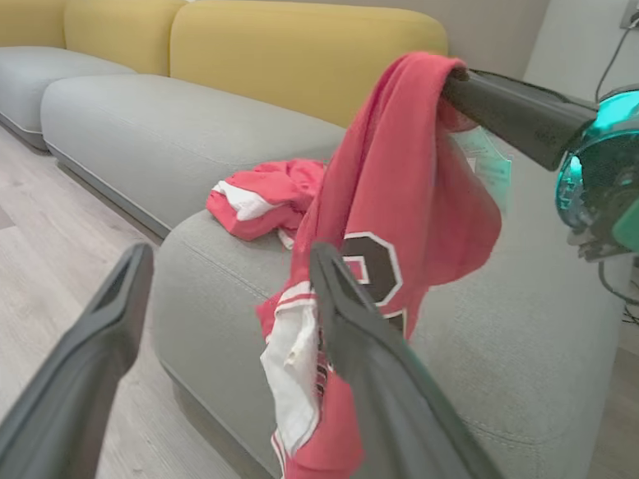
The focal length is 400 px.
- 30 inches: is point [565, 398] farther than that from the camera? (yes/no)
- No
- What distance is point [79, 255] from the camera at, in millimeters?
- That's 1010 millimeters.
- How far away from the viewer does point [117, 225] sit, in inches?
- Looks like 46 inches.
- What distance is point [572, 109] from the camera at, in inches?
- 7 inches from the camera.
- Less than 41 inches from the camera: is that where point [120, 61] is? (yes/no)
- No
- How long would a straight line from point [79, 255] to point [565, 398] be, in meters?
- Just about 1.06 meters.
